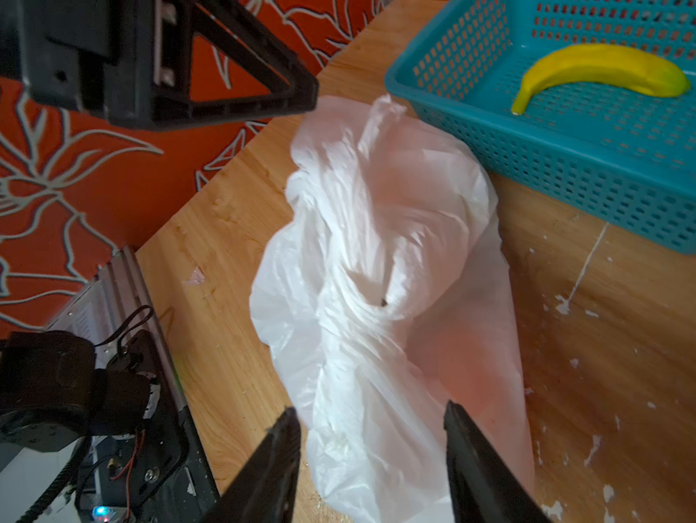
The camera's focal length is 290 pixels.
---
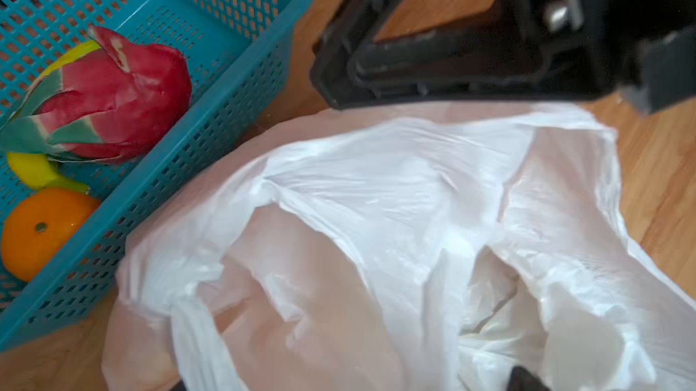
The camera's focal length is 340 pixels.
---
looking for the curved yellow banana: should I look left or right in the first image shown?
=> Right.
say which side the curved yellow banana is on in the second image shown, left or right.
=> Left.
